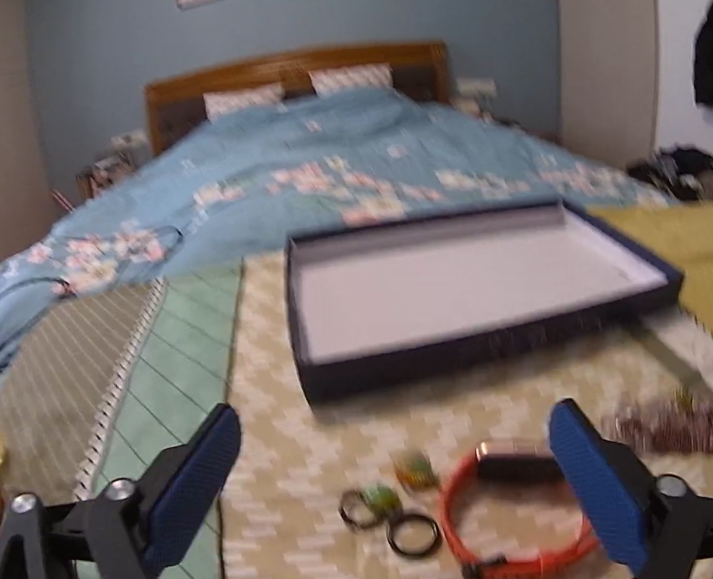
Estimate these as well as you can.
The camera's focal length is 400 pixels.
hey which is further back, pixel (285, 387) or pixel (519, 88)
pixel (519, 88)
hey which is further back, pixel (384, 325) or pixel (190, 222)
pixel (190, 222)
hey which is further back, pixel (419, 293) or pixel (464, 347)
pixel (419, 293)
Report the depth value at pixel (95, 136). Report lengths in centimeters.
205.1
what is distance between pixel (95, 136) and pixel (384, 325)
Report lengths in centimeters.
269.2
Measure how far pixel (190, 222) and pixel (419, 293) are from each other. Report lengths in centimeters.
63.6
